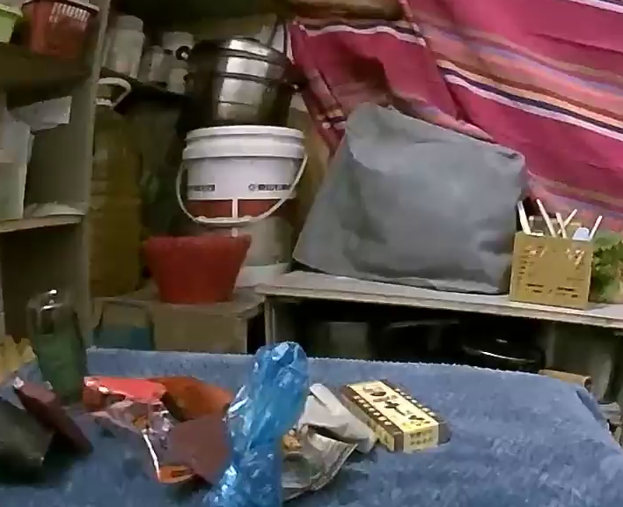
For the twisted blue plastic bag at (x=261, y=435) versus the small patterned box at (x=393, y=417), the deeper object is the small patterned box.
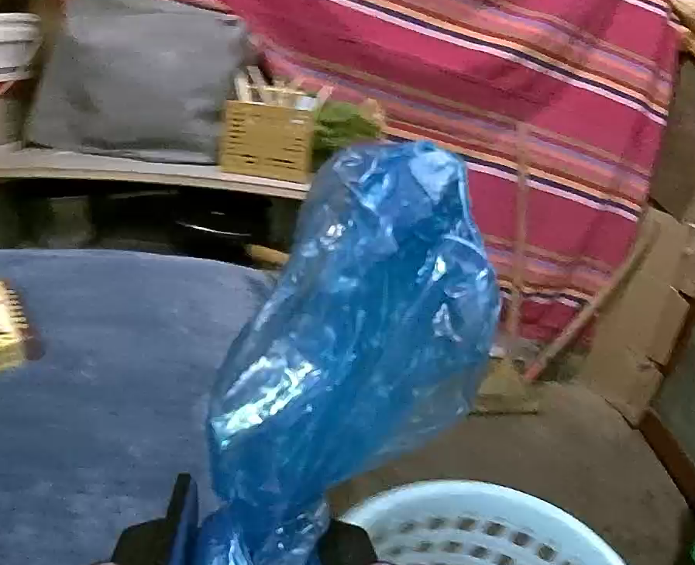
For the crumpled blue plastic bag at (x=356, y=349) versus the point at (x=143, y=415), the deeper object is the point at (x=143, y=415).
